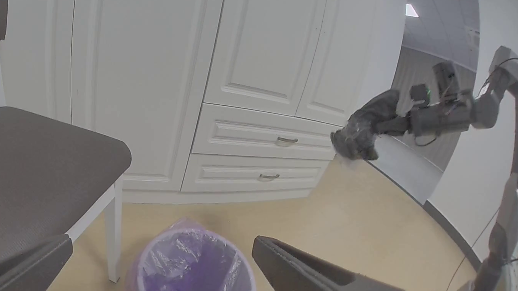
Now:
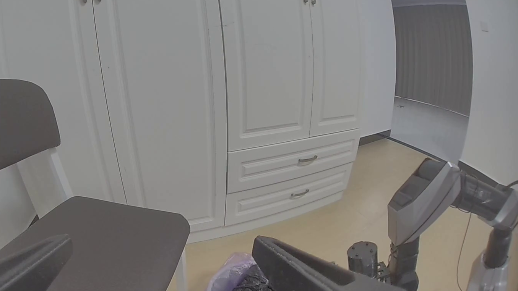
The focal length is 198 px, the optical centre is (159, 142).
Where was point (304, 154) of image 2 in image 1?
[285, 133]
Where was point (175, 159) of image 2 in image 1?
[140, 94]
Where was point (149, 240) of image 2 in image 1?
[67, 159]
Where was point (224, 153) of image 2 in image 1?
[198, 103]
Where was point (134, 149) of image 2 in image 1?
[93, 69]
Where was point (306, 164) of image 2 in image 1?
[284, 145]
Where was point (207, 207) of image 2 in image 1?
[164, 164]
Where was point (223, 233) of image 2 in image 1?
[177, 199]
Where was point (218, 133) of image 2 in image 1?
[197, 76]
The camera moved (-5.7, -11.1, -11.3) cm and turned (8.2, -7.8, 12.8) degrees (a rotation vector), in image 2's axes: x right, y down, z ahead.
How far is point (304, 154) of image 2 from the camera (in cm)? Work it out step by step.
In image 1: (285, 133)
Lens distortion: too large to triangulate
Estimated depth ≈ 74.8 cm
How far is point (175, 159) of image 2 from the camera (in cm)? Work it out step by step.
In image 1: (140, 94)
Lens distortion: small
With the camera's turn undone = (140, 94) rotated by (-8.2, 7.8, -12.8) degrees = (160, 125)
Disparity in y = 125 - 159 = -34 px
Pixels from centre = 125 - 142 = -17 px
Depth = (focal length * move down - pixels from centre * move ahead) / disparity = (198 * (-11.1) - (-17) * (-11.3)) / (-34) = (-2197.8 - 192.1) / (-34) = -2389.9 / (-34) = 70.3 cm
